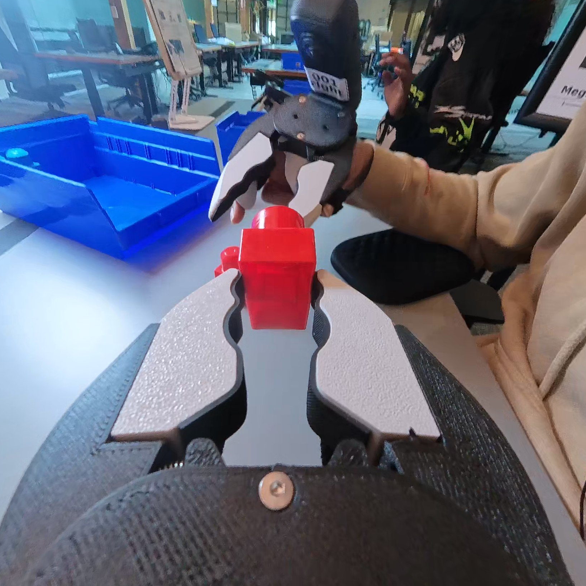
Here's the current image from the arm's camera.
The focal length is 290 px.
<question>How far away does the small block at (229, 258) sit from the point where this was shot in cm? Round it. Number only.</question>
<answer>29</answer>
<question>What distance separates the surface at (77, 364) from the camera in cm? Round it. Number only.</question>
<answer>25</answer>
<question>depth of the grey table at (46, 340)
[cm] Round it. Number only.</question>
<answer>26</answer>
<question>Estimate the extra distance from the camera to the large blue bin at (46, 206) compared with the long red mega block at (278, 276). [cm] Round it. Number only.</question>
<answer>23</answer>
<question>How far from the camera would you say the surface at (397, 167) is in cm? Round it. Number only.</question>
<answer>35</answer>
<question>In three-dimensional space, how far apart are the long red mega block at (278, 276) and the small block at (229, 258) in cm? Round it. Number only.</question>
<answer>18</answer>
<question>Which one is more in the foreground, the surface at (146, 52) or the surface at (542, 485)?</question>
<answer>surface at (542, 485)</answer>
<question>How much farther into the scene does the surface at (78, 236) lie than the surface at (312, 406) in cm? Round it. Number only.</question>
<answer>29</answer>
